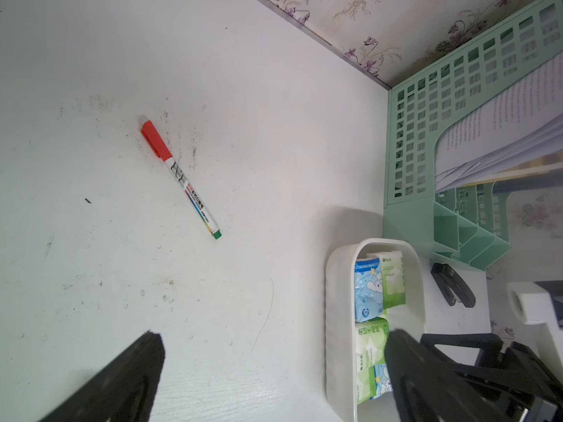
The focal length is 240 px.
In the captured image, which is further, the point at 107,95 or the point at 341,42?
the point at 341,42

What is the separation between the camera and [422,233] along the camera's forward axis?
394 mm

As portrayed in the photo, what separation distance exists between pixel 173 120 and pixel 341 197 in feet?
0.913

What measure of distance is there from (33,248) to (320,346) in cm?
34.5

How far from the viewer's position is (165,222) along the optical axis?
0.258 meters

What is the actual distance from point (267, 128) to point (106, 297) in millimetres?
270

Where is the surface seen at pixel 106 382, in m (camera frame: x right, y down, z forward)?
(-0.050, 0.046, 0.067)

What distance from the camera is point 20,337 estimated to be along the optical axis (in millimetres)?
191

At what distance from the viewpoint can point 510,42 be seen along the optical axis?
360 mm

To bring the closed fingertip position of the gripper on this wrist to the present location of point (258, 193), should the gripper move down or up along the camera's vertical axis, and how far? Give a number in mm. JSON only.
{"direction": "up", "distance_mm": 72}

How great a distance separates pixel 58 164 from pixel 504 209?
2.690ft

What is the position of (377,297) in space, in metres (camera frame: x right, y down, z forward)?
(0.131, 0.111, 0.331)

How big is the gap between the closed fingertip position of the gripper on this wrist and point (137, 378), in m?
0.049

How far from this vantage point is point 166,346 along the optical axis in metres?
0.245

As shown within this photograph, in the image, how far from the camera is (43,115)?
0.214m

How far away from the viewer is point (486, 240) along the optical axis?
0.519m

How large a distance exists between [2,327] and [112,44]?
0.883 feet

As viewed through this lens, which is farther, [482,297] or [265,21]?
[482,297]

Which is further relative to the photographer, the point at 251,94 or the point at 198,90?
the point at 251,94

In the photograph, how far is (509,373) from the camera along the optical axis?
24.0 centimetres

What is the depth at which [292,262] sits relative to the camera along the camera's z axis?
340 mm

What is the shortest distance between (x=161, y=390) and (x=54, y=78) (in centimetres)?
30.7

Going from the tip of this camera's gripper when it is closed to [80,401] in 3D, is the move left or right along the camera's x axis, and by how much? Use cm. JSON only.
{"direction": "left", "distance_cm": 5.0}

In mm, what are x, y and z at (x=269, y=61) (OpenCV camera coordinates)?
(-20, -216, 363)

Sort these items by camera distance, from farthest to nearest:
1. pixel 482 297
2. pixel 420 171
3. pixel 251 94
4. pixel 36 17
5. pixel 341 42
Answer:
1. pixel 482 297
2. pixel 341 42
3. pixel 420 171
4. pixel 251 94
5. pixel 36 17

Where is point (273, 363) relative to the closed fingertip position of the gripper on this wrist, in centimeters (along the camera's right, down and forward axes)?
(-0.8, 13.3, 21.0)

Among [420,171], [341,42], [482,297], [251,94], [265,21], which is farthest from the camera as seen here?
[482,297]
